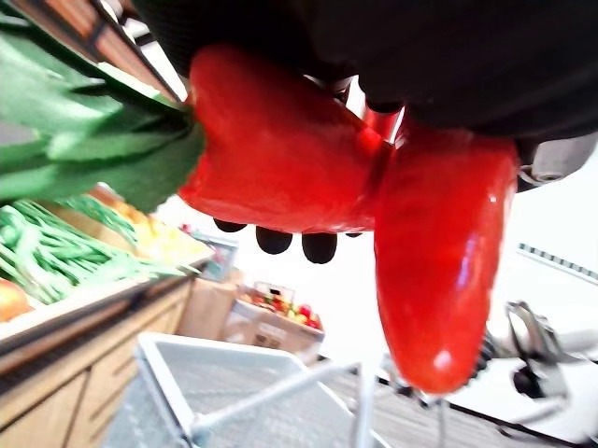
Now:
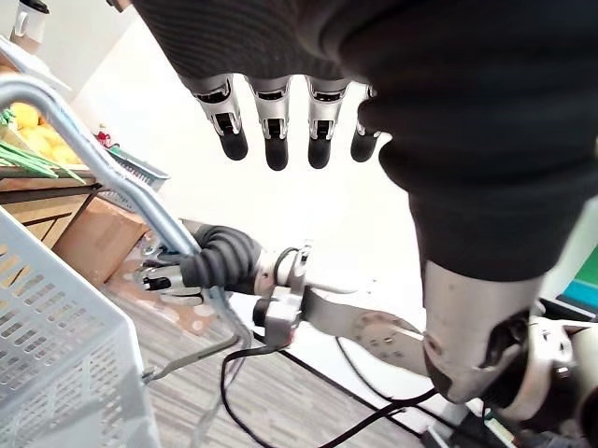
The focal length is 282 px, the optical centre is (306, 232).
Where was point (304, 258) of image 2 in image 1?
moved
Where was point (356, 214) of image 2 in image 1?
hidden
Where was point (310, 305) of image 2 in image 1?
moved
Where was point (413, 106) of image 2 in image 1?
moved
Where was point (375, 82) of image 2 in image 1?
moved
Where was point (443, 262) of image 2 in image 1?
moved
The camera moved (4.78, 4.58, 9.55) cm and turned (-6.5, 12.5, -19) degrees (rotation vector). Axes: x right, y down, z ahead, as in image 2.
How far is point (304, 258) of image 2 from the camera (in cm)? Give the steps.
Same point in image 1: it moved, so can't triangulate
Depth ≈ 24.9 cm
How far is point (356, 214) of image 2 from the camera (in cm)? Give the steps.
Same point in image 1: hidden, so can't triangulate
Depth ≈ 179.7 cm
